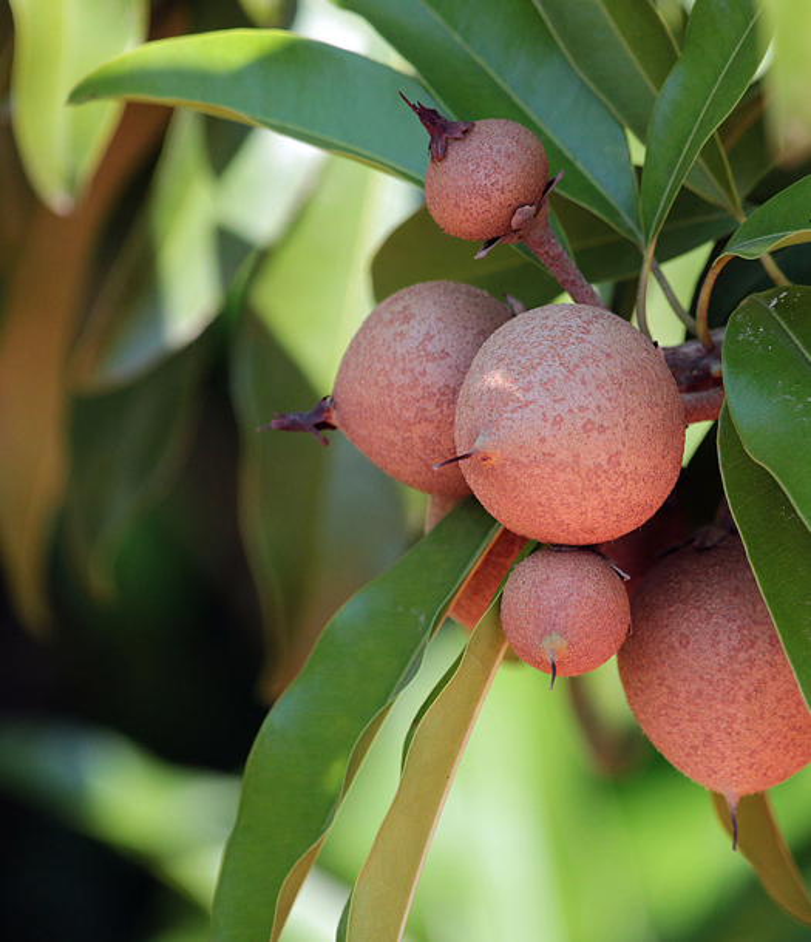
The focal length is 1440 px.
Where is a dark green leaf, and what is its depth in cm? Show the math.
Position in the image: (278, 91)
Edge pixels: (96, 70), (424, 135)
Span in pixels = sqrt((424 - 96)^2 + (135 - 70)^2) = 334 px
True span: about 8.2 cm
Distance = focal length * true span / span in pixels = 1440 * 8.2 / 334 = 35.4 cm
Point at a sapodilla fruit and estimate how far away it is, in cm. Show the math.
Position in the image: (570, 425)
Edge pixels: (549, 304), (592, 542)
Span in pixels = sqrt((592 - 549)^2 + (542 - 304)^2) = 242 px
True span: about 4.8 cm
Distance = focal length * true span / span in pixels = 1440 * 4.8 / 242 = 28.6 cm
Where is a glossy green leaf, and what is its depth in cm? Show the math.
Position in the image: (334, 720)
Edge pixels: (213, 936), (467, 501)
Span in pixels = sqrt((467 - 213)^2 + (936 - 501)^2) = 504 px
True span: about 11.3 cm
Distance = focal length * true span / span in pixels = 1440 * 11.3 / 504 = 32.3 cm
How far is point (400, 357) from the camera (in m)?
0.322
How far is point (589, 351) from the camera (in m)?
0.287
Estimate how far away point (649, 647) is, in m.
0.316
